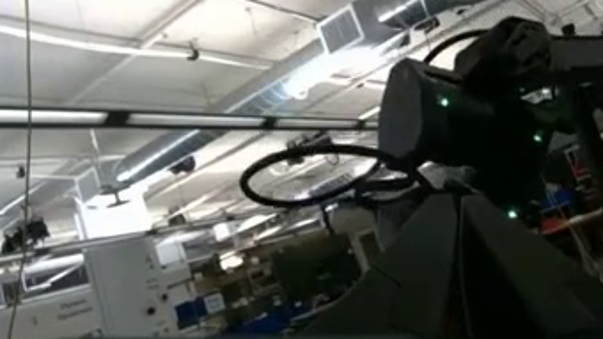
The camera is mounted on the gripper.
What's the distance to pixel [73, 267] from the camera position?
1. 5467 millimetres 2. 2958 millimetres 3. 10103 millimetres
1
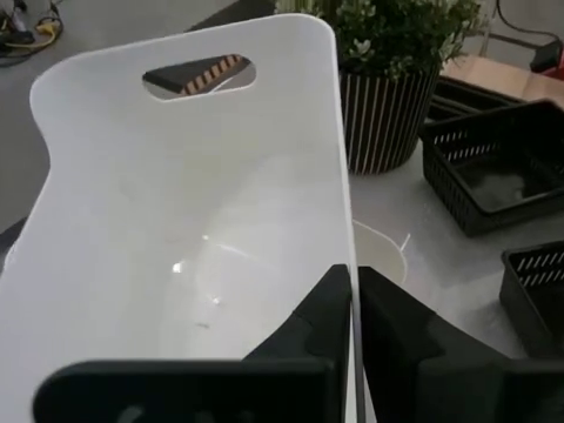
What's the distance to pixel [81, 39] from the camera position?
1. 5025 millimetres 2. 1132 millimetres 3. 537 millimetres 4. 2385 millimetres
4
